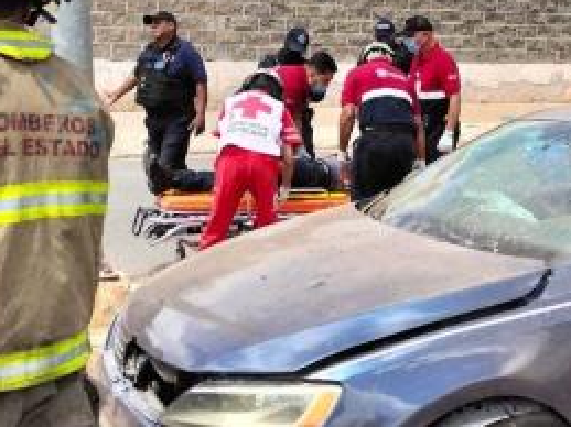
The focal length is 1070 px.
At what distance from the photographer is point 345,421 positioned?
293 centimetres

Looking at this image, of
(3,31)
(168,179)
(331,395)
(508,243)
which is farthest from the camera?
(168,179)

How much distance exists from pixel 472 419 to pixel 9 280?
141 centimetres

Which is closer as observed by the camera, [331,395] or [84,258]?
[84,258]

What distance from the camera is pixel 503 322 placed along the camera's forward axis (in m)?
3.09

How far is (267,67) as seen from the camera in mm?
7565

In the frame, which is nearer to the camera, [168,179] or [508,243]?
[508,243]

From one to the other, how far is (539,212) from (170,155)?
4747 mm

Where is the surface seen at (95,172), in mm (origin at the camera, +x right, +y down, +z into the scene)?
(-416, -92, 2428)

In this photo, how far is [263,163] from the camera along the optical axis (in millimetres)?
6317

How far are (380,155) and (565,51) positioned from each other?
1134 centimetres

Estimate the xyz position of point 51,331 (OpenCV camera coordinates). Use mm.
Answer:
(-491, 248, 2355)

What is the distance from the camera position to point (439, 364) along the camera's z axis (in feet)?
9.82

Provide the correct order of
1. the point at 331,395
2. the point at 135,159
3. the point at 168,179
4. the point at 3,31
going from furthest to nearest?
the point at 135,159 → the point at 168,179 → the point at 331,395 → the point at 3,31

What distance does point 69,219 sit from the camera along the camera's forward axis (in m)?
2.37

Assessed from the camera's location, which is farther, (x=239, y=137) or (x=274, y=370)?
(x=239, y=137)

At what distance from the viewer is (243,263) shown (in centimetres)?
370

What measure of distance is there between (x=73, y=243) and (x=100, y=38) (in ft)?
39.1

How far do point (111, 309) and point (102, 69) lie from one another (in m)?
9.17

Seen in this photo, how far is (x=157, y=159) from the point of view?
7.87m

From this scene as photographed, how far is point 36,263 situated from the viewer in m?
2.31

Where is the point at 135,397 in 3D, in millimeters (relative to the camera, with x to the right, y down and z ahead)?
(-452, 560, 3371)

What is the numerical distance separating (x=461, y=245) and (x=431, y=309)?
553 mm
